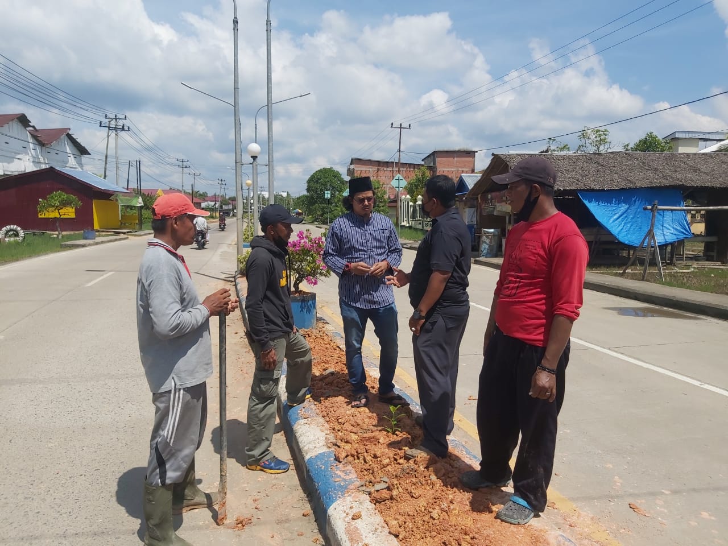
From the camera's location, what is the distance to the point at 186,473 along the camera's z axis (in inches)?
125

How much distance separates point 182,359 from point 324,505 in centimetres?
115

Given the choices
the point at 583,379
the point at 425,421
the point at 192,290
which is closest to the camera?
the point at 192,290

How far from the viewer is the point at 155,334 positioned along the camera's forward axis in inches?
104

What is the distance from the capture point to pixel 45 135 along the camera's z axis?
179 ft

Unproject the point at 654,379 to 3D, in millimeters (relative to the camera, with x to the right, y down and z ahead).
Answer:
(3252, 1186, 5922)

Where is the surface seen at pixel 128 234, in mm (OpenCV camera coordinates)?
(-16993, -2815, 38281)

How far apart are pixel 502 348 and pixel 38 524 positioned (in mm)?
2848

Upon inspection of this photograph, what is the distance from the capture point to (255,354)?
12.4ft

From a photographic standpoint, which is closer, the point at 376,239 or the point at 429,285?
the point at 429,285

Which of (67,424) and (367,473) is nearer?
(367,473)

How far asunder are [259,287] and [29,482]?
203 centimetres

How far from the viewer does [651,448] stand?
4.13m

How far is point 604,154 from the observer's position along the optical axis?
66.9 feet

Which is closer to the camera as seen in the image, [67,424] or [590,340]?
[67,424]

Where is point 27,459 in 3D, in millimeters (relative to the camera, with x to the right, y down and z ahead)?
(-2467, 1368, 3879)

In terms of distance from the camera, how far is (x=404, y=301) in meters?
11.3

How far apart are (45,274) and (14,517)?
1339 centimetres

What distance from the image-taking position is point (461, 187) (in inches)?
1054

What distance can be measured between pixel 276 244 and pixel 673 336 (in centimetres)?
705

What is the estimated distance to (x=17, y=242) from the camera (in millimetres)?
24172

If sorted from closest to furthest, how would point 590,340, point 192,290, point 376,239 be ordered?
point 192,290
point 376,239
point 590,340

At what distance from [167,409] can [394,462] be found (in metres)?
1.40
